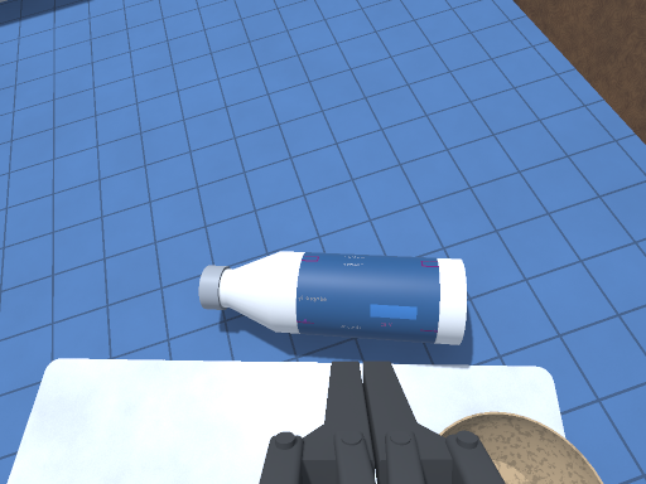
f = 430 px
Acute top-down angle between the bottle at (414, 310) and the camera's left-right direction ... 6°
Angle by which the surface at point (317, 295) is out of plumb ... 66°
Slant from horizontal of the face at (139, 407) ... 0°
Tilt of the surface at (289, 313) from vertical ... 39°
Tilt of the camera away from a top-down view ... 29°
